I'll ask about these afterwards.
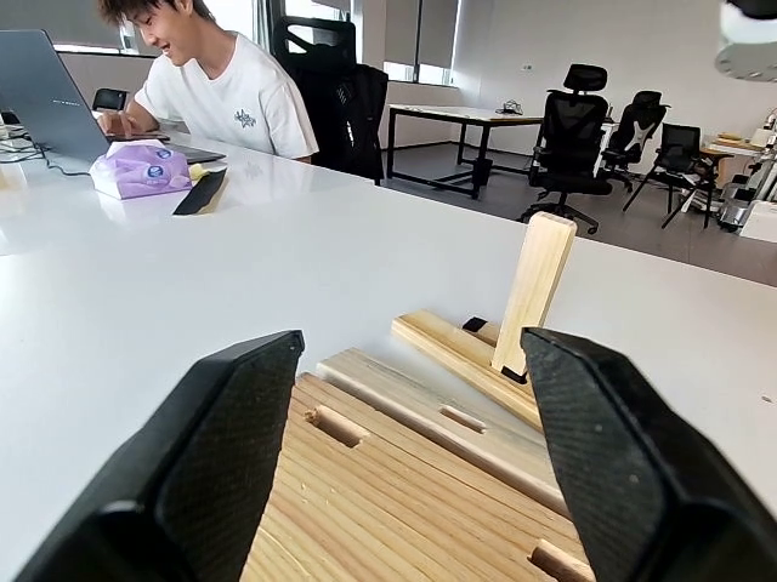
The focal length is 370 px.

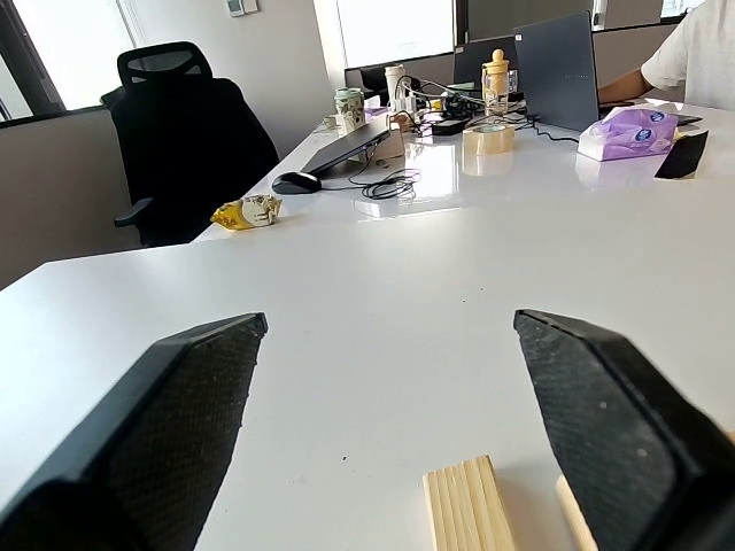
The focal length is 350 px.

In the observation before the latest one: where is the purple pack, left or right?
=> Left
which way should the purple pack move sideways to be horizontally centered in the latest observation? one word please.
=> Left
